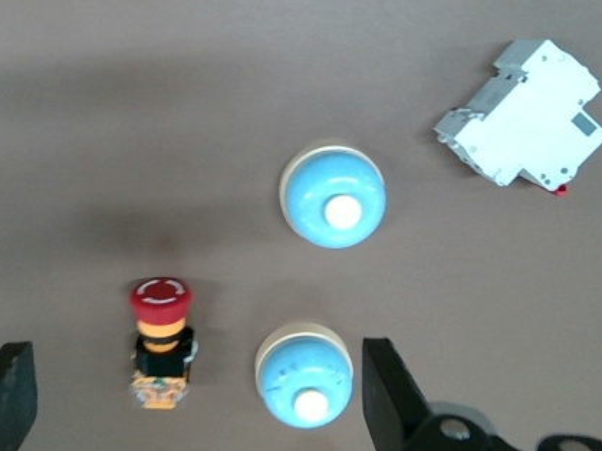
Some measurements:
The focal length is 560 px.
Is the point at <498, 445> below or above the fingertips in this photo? Below.
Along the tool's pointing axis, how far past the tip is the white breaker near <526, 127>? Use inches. About 5.9 in.
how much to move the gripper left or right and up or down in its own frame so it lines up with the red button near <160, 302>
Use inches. Left by 1.3 in, down by 2.1 in.
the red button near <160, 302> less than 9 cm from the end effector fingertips No.
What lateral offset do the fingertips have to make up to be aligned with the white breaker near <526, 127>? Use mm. Right by 175 mm.
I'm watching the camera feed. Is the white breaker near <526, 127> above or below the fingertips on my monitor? Above.
